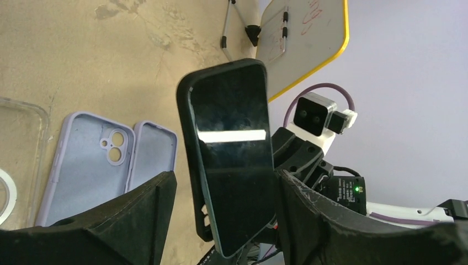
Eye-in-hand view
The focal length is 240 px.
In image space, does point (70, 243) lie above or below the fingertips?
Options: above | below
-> below
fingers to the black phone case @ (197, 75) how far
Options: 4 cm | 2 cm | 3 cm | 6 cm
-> 6 cm
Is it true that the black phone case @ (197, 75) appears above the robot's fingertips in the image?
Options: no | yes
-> yes
